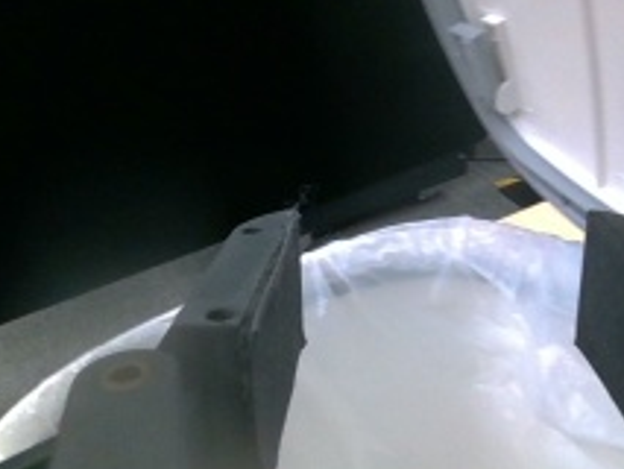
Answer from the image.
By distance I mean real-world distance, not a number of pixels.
**Question:** What is the distance between point (382, 405) and point (487, 92), measured point to point?
**Answer:** 0.140 m.

**Question:** What is the distance between point (522, 30) and point (341, 71), measured point to point?
**Answer:** 0.458 m.

**Question:** What is the distance between point (194, 323) and point (39, 438), measured point to point?
**Answer:** 0.154 m.

